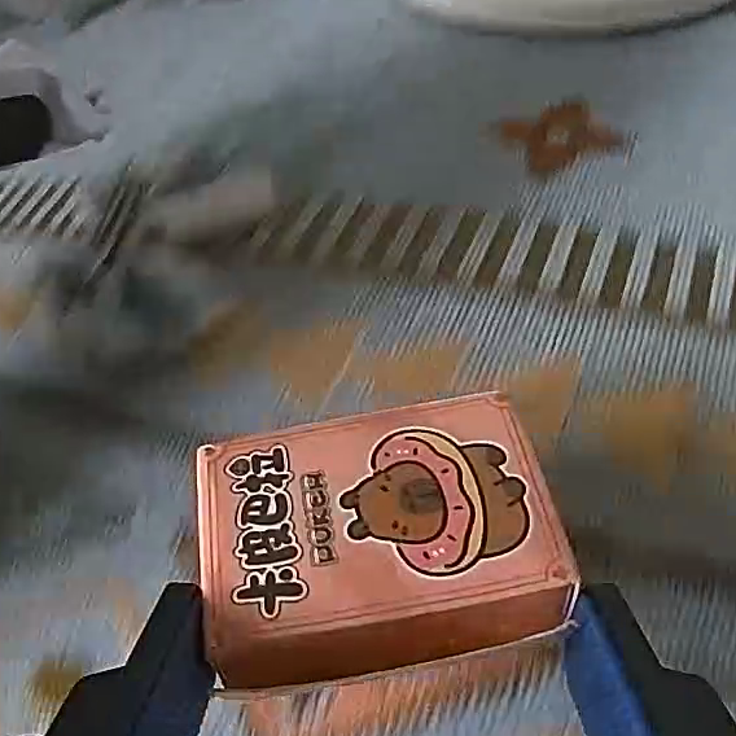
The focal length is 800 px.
Could you tell me whether the orange box located at (x=385, y=540) would fit into a gap 130 mm wide? Answer: yes
What distance is the orange box located at (x=385, y=540) from the camera at in mm? Answer: 112 mm
